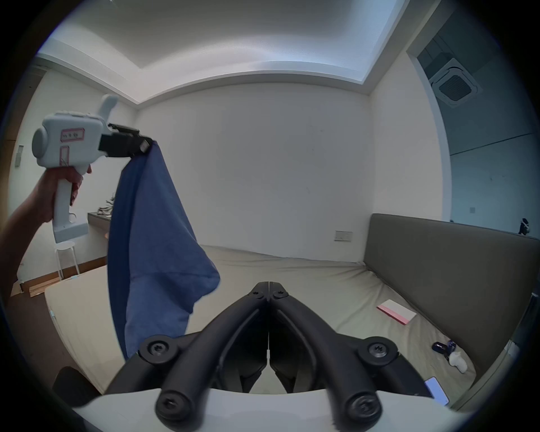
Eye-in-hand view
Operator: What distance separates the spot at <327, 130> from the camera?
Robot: The depth is 53.8 inches.
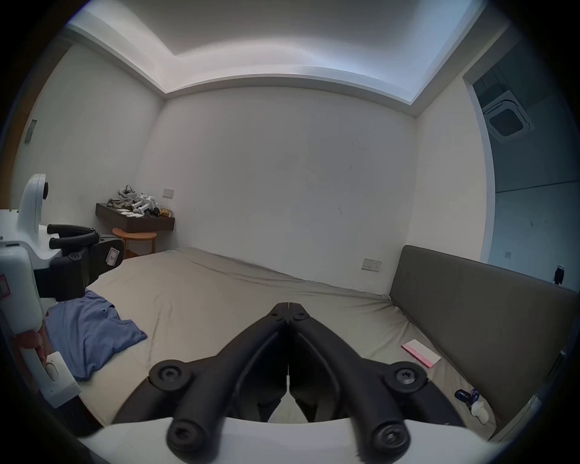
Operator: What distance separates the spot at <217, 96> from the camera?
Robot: The depth is 58.1 inches.
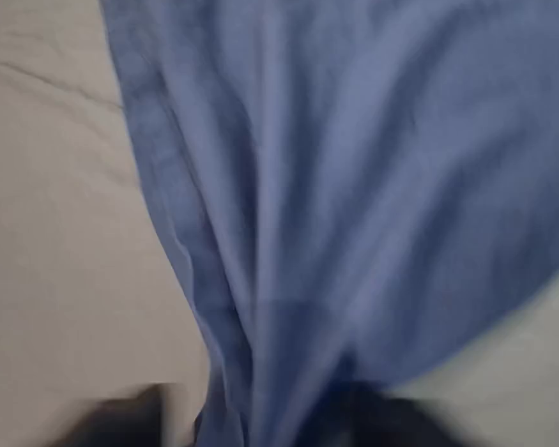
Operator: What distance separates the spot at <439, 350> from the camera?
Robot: The depth is 4.5 inches.
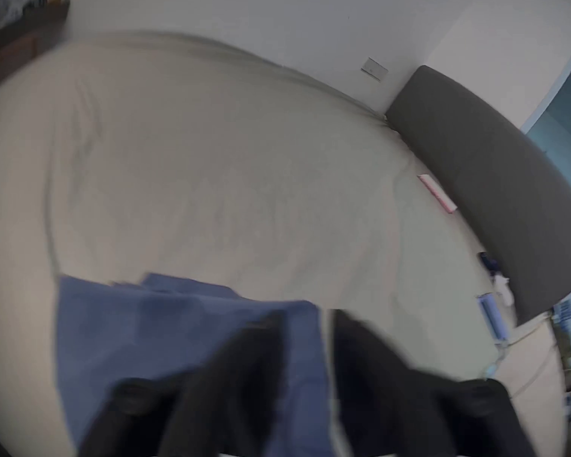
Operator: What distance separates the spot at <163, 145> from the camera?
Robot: The depth is 11.5 inches.
